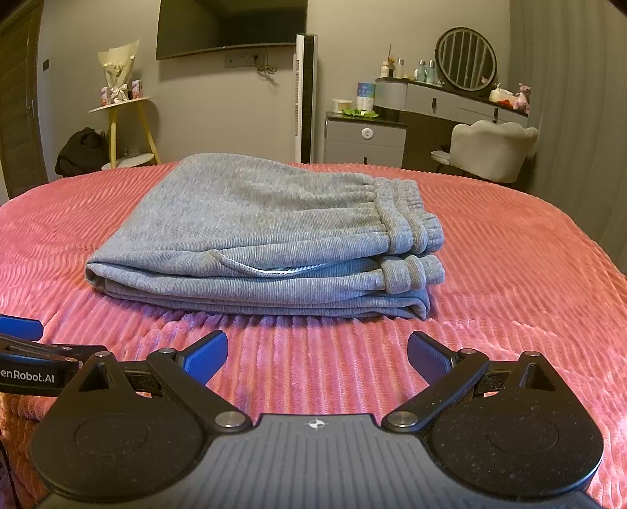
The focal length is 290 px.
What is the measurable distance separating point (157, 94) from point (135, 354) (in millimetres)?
2093

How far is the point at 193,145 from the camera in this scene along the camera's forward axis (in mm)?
1755

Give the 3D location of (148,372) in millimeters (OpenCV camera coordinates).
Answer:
(-55, 33, 80)

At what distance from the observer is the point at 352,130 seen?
1338 millimetres

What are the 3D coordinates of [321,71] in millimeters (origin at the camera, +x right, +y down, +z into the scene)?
(23, -1185, 1463)

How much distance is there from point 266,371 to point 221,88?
1.947 m

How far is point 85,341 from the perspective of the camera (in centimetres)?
19.5

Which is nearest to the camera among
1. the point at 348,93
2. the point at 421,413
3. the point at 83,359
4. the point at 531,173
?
the point at 421,413

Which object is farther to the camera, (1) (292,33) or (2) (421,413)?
(1) (292,33)

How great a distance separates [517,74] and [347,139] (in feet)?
4.203

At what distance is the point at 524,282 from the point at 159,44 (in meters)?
2.195

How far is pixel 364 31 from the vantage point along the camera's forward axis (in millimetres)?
1308

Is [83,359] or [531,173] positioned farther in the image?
[531,173]

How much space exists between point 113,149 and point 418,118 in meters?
1.771

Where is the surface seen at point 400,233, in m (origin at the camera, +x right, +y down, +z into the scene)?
(0.063, -0.027, 0.215)

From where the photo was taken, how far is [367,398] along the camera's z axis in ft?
0.595

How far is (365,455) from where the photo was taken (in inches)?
1.92

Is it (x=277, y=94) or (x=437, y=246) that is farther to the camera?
(x=277, y=94)

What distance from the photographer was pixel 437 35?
1256 millimetres

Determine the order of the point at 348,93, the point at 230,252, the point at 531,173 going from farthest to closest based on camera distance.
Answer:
the point at 348,93 → the point at 531,173 → the point at 230,252

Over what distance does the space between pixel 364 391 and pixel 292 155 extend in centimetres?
184.5

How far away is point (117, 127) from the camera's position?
156.8cm

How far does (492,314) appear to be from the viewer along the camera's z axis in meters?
0.244
